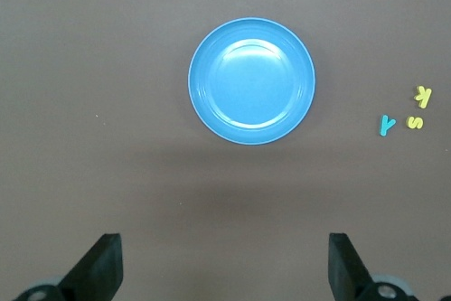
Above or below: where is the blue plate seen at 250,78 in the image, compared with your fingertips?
above
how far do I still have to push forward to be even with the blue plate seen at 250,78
405 mm
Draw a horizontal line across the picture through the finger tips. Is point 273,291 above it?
no
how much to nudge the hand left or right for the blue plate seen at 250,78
right by 13 mm
